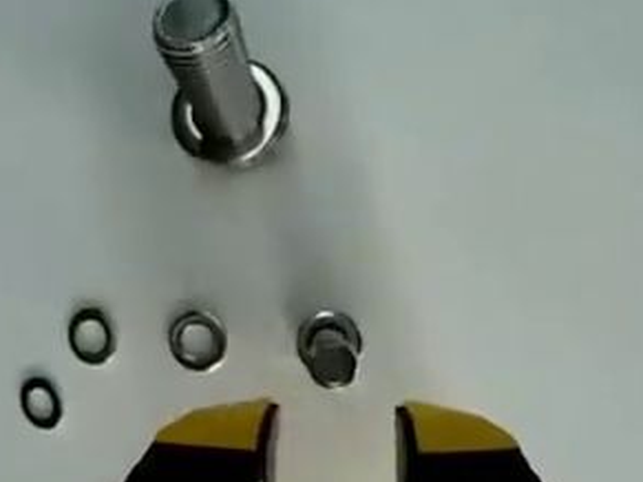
Assuming the lens faces south, is the large bolt at 217,82 east or west of the small bolt at 330,348?
=> east
Reading this photo right to left, which comes first, the large bolt at 217,82 or the small bolt at 330,348?
=> the small bolt
In image coordinates where y increases downward, which object has the bigger y value: the large bolt at 217,82 or the washers at 197,337?
=> the washers
Suppose you tipped the photo onto its side so its top edge faced right. Which of the small bolt at 330,348 or the large bolt at 217,82 would sit nearer the right edge?
=> the large bolt
